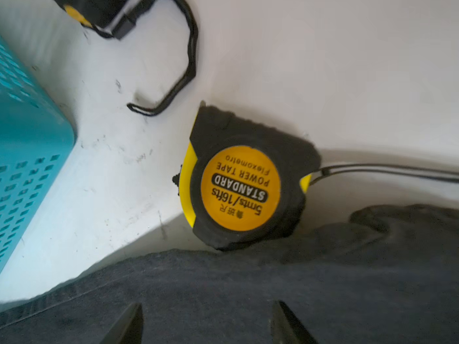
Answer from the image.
Sliding the camera sideways to centre the dark cloth seen at (394,284), which way should it move, right or left?
Answer:
Right.
If you faced the camera, which of your ears, left or right, would be nearer to the dark cloth seen at (394,284)?
Answer:
Left.
